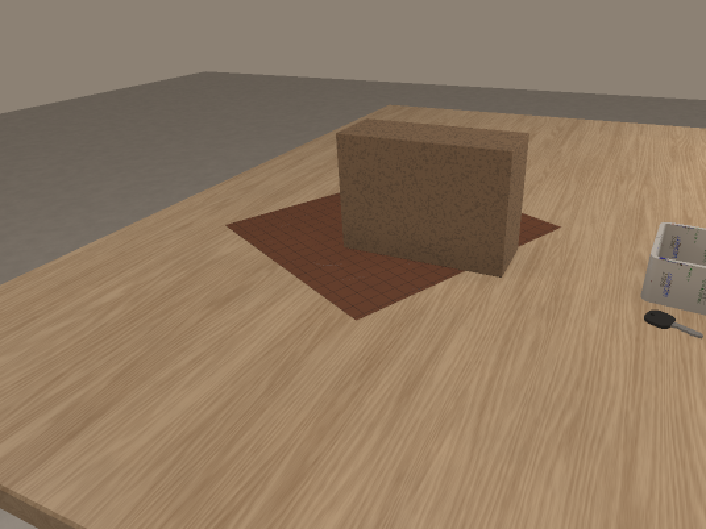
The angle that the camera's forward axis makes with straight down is 62 degrees.
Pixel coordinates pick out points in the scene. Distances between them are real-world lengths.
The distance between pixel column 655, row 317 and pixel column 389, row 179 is 29.9 centimetres.
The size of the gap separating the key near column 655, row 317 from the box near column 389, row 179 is 14.4 centimetres.
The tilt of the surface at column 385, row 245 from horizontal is 90 degrees.
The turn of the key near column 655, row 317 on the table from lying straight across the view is 53 degrees.
